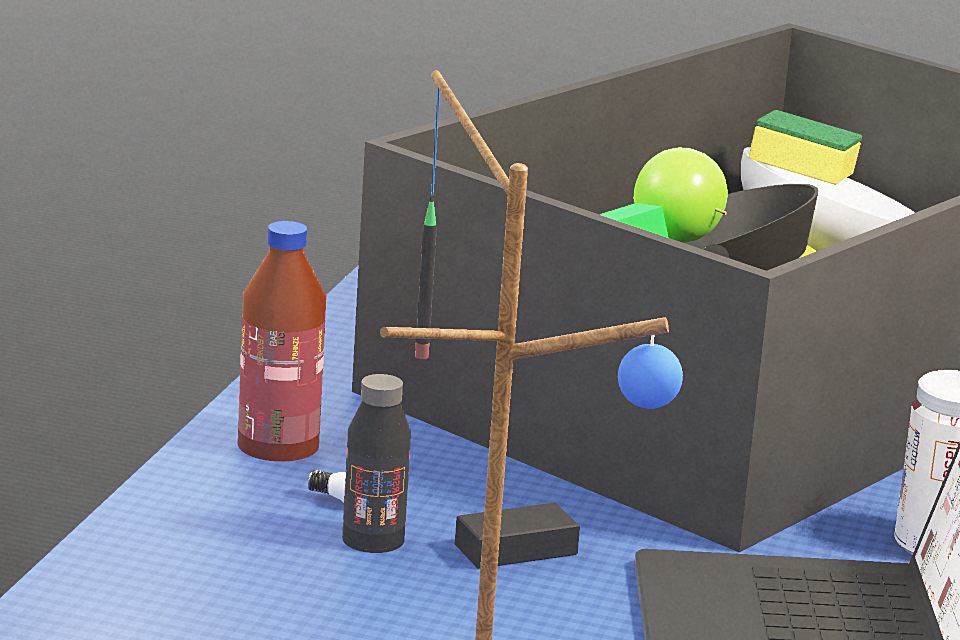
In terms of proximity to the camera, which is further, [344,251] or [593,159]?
[344,251]

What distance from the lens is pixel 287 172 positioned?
4.951m

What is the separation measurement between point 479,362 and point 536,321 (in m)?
0.075

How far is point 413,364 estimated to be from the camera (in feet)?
7.331

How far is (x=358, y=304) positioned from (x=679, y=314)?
1.096 ft

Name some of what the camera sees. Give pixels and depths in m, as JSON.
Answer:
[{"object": "bottle", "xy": [377, 468], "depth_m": 1.988}, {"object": "pen", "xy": [426, 279], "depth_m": 1.804}]

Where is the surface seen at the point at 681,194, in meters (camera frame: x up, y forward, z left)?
(0.102, 2.222, -0.164)

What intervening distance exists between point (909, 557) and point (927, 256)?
0.800 ft

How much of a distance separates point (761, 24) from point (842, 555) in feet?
13.678

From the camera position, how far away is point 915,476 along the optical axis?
2044mm

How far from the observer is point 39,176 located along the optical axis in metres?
4.841

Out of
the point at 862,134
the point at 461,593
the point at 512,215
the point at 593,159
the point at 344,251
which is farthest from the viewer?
the point at 344,251

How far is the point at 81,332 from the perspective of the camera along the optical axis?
164.54 inches

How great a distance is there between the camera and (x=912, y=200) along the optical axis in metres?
2.584

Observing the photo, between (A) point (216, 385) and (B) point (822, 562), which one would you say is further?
(A) point (216, 385)

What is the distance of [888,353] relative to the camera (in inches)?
84.37

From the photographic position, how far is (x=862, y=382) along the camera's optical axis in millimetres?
2124

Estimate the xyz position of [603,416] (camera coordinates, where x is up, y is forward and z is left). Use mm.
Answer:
(-74, 2112, -95)
